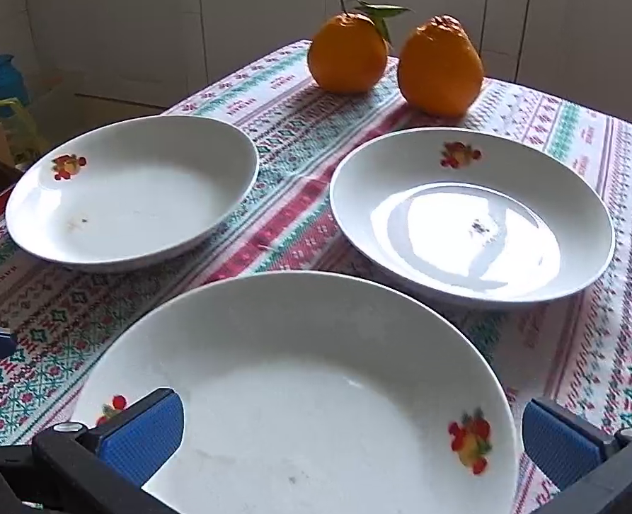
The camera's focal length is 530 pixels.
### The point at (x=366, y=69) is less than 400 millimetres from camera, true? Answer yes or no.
no

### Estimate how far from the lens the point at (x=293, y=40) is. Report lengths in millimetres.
1236 millimetres

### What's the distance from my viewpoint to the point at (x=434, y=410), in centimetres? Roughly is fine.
22 centimetres

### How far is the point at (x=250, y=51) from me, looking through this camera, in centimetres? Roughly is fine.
131 centimetres

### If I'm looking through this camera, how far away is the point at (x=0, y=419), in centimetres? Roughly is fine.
23 centimetres

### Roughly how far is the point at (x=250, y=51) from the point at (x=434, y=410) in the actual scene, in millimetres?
1267 millimetres

